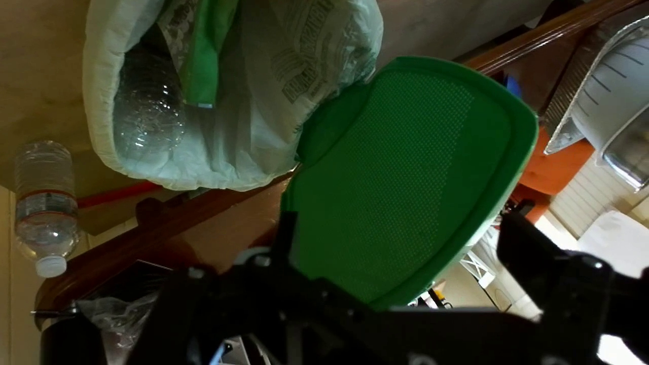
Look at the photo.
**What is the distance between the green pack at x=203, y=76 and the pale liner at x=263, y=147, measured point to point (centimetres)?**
13.3 cm

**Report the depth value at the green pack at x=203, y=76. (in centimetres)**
26.8 cm

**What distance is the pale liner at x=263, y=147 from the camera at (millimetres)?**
393 mm

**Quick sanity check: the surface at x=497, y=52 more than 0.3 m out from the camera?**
Yep

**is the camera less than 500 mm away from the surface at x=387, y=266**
Yep

